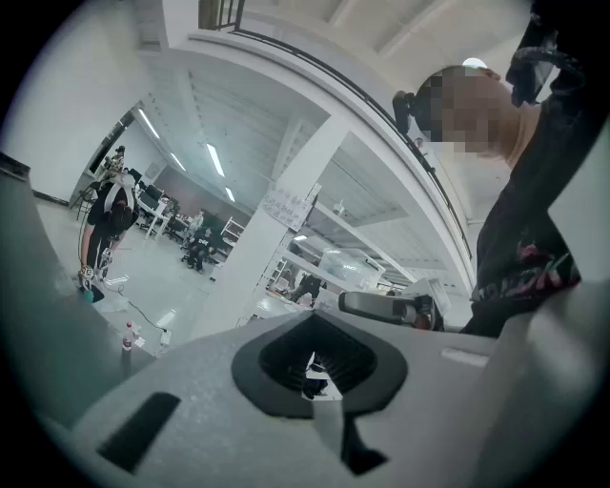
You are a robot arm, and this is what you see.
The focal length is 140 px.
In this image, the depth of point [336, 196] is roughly 8.4 ft.
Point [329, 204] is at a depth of 9.5 ft.
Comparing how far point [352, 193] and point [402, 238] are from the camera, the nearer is point [352, 193].
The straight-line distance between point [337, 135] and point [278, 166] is 5.2 ft.
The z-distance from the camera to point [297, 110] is 3.9 ft.
